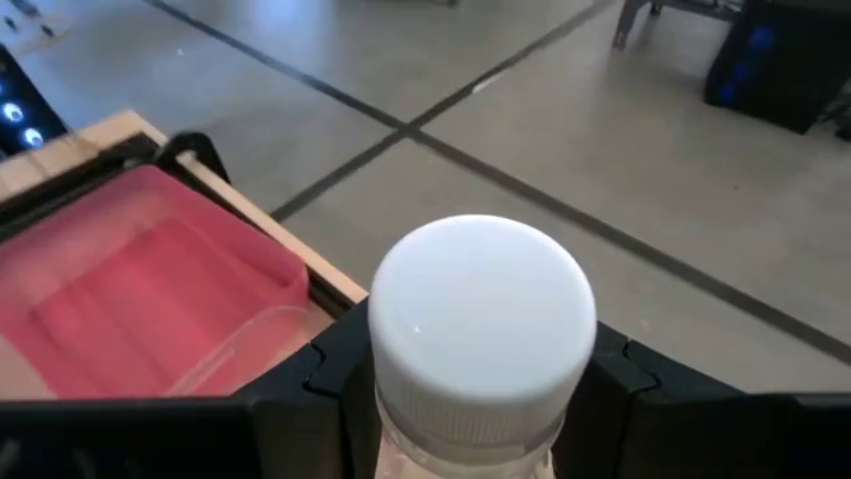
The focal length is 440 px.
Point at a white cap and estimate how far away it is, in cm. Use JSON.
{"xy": [483, 317], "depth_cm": 5.3}
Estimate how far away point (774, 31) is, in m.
1.812
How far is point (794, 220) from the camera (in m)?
1.658
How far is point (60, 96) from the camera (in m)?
2.431
